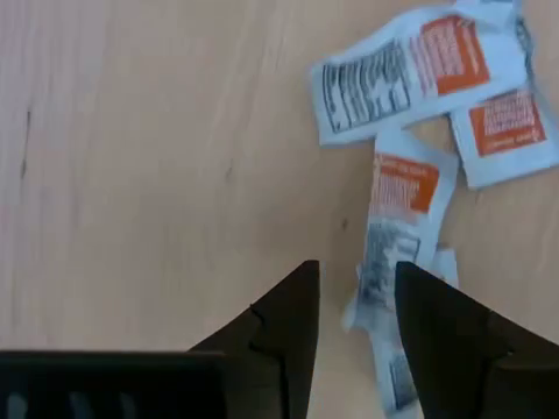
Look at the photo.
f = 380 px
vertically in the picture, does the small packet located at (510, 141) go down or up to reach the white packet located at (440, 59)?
Up
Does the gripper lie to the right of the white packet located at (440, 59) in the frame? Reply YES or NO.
NO
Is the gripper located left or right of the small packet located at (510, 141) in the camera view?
Left
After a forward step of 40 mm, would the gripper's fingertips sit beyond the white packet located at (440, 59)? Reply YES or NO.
YES
